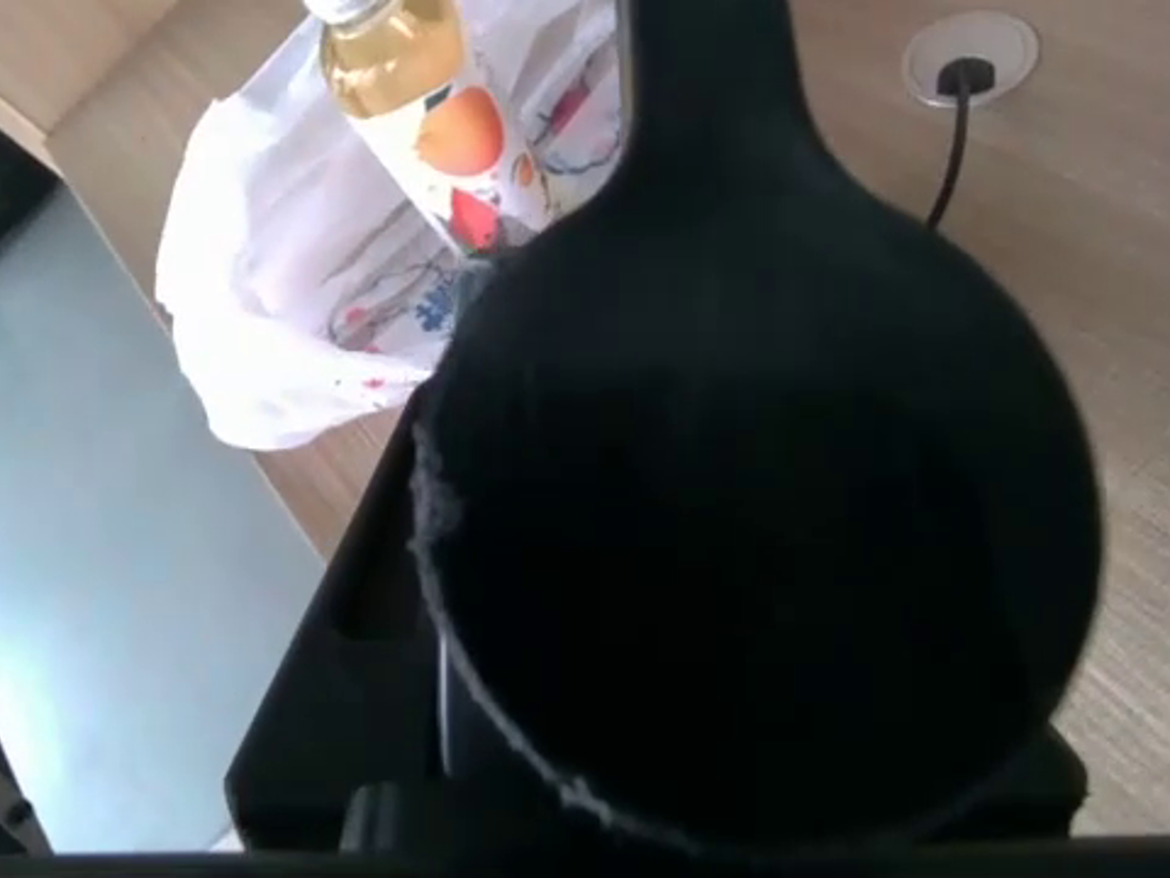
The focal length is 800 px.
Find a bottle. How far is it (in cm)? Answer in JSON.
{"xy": [420, 101], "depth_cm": 33.2}
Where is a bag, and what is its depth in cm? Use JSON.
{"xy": [313, 289], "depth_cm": 46.6}
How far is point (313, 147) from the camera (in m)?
0.467
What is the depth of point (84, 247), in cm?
195.0
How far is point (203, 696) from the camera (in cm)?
131.0
